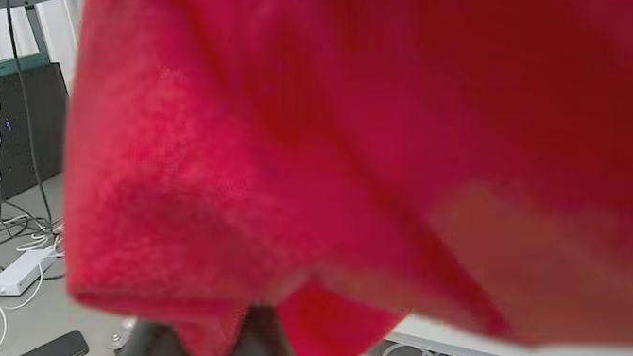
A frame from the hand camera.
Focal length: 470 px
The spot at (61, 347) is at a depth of 0.85 metres.
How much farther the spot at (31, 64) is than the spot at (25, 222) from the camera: 0.27 metres.
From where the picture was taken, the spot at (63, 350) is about 0.84 metres away.
